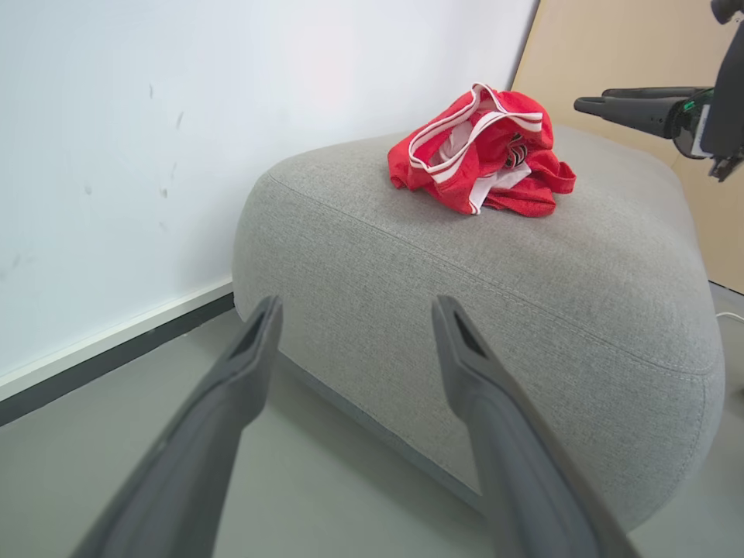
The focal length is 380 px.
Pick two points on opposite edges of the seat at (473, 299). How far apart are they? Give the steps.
Physical span ≈ 52.1 cm
Opposite edges: (234, 241), (724, 360)
Apparent span = sqrt((724 - 234)^2 + (360 - 241)^2) = 504 px
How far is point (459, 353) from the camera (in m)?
0.092
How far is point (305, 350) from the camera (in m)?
0.467
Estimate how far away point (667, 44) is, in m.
0.907
